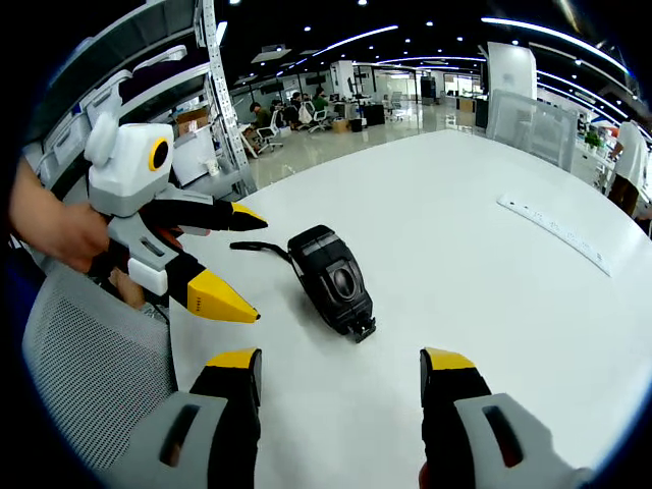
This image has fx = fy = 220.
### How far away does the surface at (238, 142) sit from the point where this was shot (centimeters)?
80.8 cm

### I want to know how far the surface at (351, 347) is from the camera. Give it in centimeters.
18.7 cm

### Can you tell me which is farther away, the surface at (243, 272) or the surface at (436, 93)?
the surface at (436, 93)

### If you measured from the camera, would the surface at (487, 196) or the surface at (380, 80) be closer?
the surface at (487, 196)

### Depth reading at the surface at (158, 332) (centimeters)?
21.8 cm

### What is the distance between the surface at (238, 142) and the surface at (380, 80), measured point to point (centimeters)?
591.4 cm

